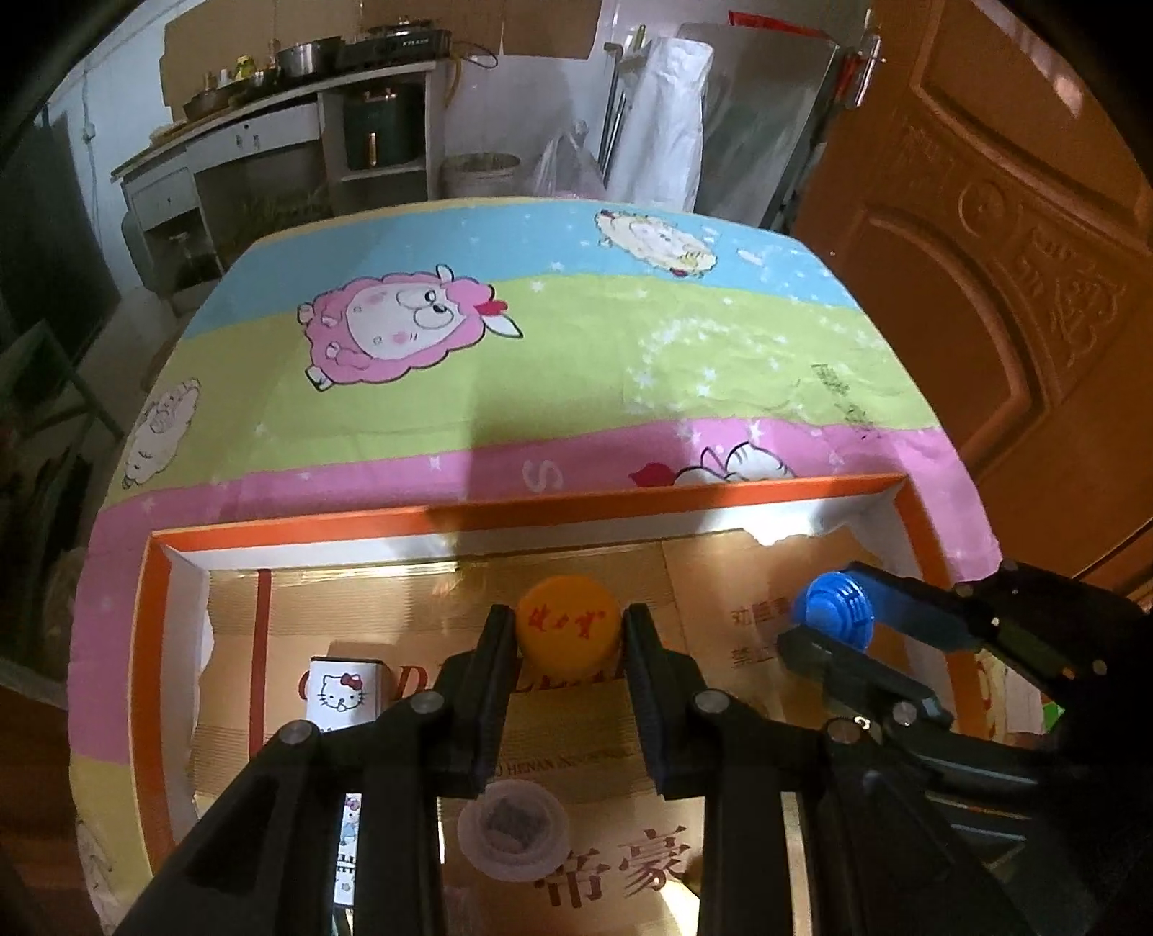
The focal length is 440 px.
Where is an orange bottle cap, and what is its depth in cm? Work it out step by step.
Pixel: (567, 625)
Edge pixels: (565, 575), (573, 685)
Size in the image = √((573 - 565)² + (685 - 575)²) = 110 px
Real size ≈ 3.0 cm
Distance = focal length · real size / size in the image = 440 · 3.0 / 110 = 12.0 cm
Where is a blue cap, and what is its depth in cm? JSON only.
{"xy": [832, 611], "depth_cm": 12.2}
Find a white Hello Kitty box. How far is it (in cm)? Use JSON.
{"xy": [345, 687], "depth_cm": 10.8}
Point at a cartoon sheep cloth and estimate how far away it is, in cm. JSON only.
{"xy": [576, 338], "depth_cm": 21.3}
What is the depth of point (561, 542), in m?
0.146
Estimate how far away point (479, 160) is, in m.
1.246
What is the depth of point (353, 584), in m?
0.136
